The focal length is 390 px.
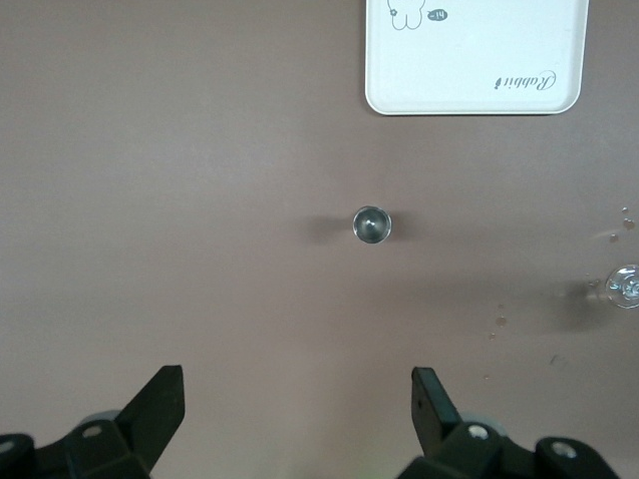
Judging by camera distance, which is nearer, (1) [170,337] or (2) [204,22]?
(2) [204,22]

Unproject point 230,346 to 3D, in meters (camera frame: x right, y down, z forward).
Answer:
(-0.148, 0.177, 0.641)

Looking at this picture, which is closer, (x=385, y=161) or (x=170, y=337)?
(x=385, y=161)

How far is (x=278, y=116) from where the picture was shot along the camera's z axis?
23.15 inches

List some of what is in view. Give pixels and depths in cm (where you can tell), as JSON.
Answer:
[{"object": "tray", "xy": [473, 73], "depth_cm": 56.5}, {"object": "stemmed glass", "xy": [625, 288]}]

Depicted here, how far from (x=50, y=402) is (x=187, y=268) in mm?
350

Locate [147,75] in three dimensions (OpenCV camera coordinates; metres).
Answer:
(-0.259, -0.248, 0.588)

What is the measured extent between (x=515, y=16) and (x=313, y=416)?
2.265 feet

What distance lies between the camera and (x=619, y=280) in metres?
0.60

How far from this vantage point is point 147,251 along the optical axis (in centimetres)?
62.5

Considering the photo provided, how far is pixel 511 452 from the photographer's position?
0.337 ft

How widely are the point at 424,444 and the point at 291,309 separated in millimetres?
493

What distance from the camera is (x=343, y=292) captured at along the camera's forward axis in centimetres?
62.1

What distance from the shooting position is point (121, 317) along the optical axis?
0.64m

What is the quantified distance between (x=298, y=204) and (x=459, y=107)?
28.0cm

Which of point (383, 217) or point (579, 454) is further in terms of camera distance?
point (383, 217)

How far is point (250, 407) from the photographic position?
65.5 centimetres

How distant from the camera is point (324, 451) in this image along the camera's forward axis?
2.166 ft
